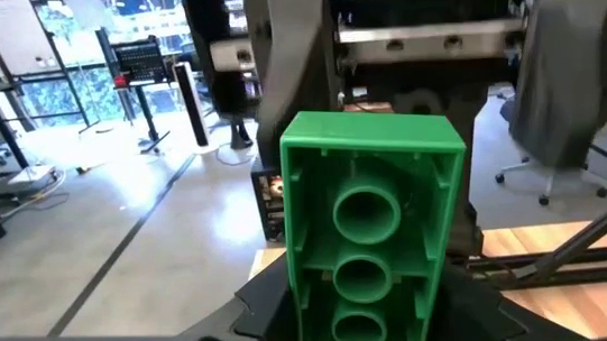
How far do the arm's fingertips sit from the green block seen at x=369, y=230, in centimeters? 3.8
